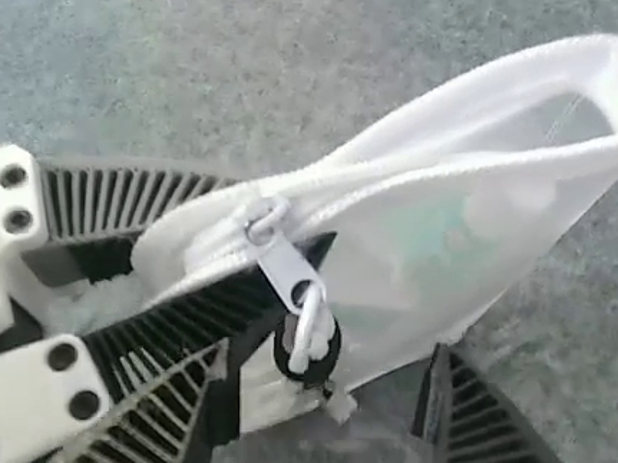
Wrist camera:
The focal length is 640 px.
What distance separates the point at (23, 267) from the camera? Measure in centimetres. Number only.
16.1

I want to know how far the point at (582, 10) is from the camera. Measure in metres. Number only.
0.514

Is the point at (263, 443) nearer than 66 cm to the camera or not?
yep

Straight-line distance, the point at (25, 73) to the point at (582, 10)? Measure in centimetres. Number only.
43.0

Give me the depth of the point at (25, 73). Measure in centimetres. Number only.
49.2

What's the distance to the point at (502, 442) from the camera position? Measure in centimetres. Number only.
10.5

